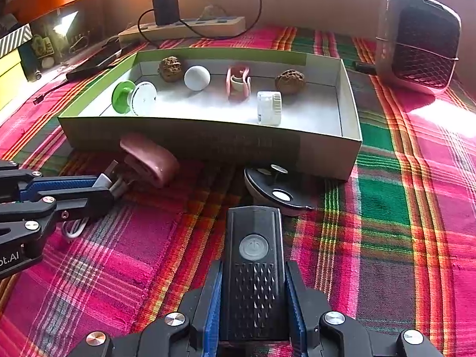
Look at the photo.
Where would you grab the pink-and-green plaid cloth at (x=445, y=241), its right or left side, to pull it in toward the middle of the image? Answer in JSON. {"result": "left"}
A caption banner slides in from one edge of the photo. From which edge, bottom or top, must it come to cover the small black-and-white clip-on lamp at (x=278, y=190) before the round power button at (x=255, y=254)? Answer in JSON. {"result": "top"}
